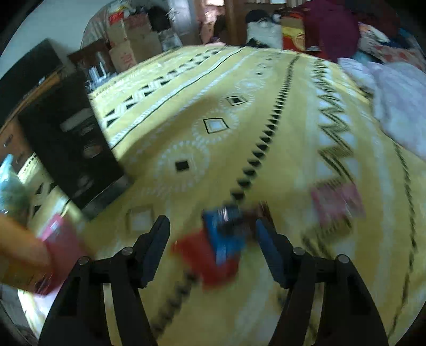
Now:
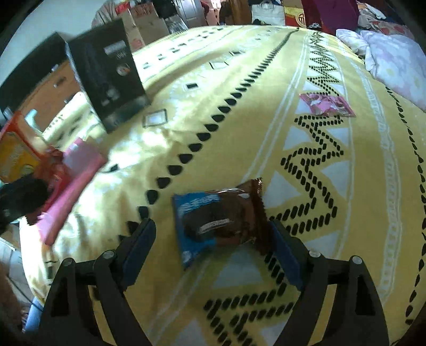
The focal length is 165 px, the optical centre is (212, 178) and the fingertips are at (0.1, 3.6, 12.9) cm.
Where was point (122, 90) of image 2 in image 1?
[96, 175]
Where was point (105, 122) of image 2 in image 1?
[83, 212]
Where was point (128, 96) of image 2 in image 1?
[105, 181]
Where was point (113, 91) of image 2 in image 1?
[85, 179]
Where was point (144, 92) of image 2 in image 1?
[123, 171]
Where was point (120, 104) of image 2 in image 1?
[97, 192]
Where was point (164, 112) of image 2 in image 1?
[150, 212]
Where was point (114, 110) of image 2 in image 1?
[91, 198]
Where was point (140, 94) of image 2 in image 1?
[120, 176]
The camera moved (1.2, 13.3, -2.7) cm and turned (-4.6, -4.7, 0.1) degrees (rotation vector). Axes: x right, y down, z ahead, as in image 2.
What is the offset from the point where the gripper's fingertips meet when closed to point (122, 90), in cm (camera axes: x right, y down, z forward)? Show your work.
In image 1: (96, 175)
Lens distortion: too large to triangulate
Estimated depth ≈ 22.7 cm
Right of the camera ≈ -15.8 cm
Down from the camera ≈ -15.4 cm
From the fingertips = (right, down, depth) - fingertips = (-15.8, -15.4, 22.7) - (0.1, 3.6, 12.9) = (-15.9, -19.0, 9.8) cm
Would the fingertips close on that exact spot? no
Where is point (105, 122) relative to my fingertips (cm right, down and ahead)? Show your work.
In image 1: (83, 212)
Lens distortion: too large to triangulate
Estimated depth ≈ 23.9 cm
Right of the camera ≈ -19.3 cm
Down from the camera ≈ -10.0 cm
From the fingertips = (right, down, depth) - fingertips = (-19.3, -10.0, 23.9) - (0.1, 3.6, 12.9) = (-19.4, -13.6, 11.0) cm
Would the fingertips close on that exact spot? no
